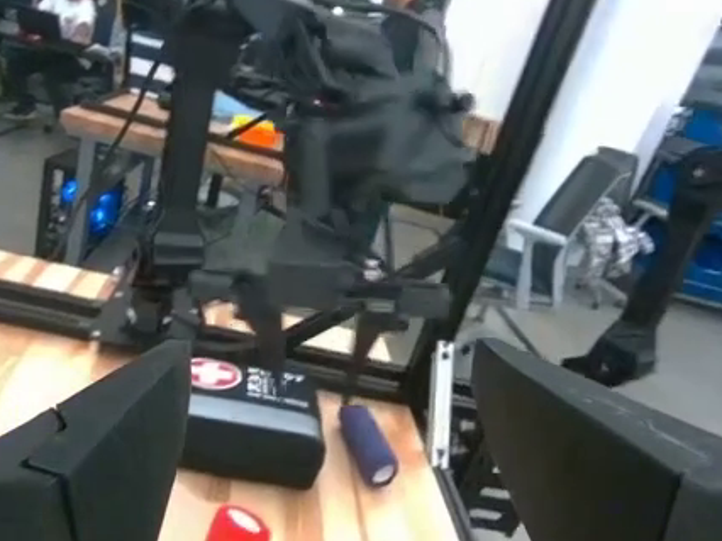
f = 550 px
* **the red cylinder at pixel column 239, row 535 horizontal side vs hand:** left
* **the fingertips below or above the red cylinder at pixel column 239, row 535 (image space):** above
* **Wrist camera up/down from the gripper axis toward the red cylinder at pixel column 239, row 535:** down
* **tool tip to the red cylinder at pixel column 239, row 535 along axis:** 19 centimeters
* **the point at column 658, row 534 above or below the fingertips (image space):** below
